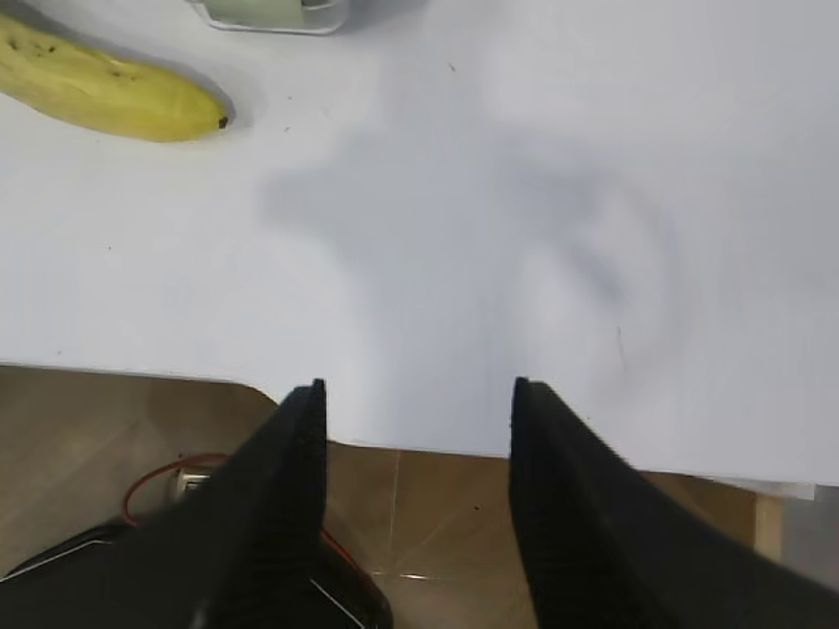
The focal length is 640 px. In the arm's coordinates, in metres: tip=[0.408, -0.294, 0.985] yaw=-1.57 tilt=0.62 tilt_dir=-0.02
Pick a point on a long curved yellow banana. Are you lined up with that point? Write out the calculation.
Long curved yellow banana: at (71, 81)
Spot straight below the gripper: (402, 422)
Offset right in the picture ≈ -0.153 m
Offset up in the picture ≈ 0.157 m
Picture right, in the arm's axes = (cos(yaw), sin(yaw)) = (cos(-1.57), sin(-1.57)) = (0.001, -1.000)
Picture up, in the arm's axes = (-sin(yaw), cos(yaw)) = (1.000, 0.001)
Move = offset right × picture right + offset up × picture up = -0.153 × (0.001, -1.000) + 0.157 × (1.000, 0.001) = (0.157, 0.153) m
Target = tip + move = (0.408, -0.294) + (0.157, 0.153) = (0.565, -0.141) m
Length of the move = √(0.157² + 0.153²) = 0.219 m
Lined up (within 0.02 m)? 0.219 ≥ 0.02, so no
